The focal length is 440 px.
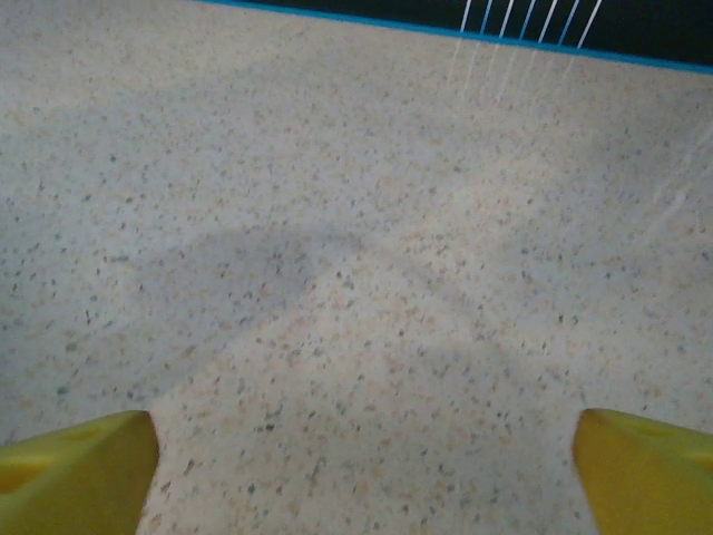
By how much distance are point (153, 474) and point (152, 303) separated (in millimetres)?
97

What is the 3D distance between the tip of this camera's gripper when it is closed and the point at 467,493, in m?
0.071

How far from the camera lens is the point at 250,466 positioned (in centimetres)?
14.2

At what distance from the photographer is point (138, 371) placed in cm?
15.9

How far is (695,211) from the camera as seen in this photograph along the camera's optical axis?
247 mm

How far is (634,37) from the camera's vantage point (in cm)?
39.2

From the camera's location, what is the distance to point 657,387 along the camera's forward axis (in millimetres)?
173

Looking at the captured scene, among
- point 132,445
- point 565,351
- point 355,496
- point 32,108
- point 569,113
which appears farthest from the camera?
point 569,113

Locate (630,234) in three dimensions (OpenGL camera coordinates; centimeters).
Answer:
(14.4, 2.0, -22.9)

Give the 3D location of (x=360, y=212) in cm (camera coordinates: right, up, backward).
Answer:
(0.1, 3.0, -22.2)

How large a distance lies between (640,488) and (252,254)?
164mm

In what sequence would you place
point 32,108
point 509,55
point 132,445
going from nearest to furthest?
point 132,445 → point 32,108 → point 509,55

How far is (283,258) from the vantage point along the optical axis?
7.83 inches

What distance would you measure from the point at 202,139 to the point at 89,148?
0.059 m

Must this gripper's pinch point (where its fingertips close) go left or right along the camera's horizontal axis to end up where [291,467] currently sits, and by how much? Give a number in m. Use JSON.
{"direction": "left", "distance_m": 0.023}

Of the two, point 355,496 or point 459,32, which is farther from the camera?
point 459,32

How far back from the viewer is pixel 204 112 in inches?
10.52

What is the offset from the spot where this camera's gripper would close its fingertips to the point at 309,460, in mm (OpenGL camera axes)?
(-18, -28, -52)

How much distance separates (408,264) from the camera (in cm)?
20.3

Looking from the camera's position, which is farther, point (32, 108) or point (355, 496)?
point (32, 108)

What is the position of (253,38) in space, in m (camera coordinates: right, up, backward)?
(-0.081, 0.181, -0.336)

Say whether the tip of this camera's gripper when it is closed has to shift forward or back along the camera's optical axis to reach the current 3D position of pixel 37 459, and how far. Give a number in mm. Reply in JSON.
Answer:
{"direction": "back", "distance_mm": 21}

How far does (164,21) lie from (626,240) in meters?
0.364

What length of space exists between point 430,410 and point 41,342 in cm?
14.8

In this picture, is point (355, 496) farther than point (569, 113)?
No

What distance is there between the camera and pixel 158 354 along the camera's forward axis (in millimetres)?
164

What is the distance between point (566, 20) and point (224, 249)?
380 mm
